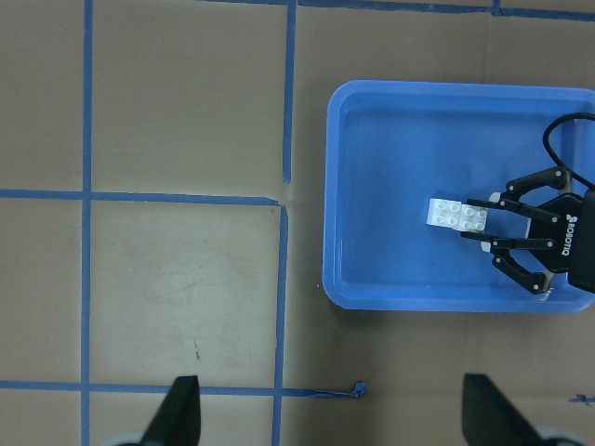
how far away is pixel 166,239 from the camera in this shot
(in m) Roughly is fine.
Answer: 0.53 m
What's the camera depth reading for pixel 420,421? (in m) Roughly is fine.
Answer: 0.55 m
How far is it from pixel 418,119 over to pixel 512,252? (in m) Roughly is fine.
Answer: 0.20 m
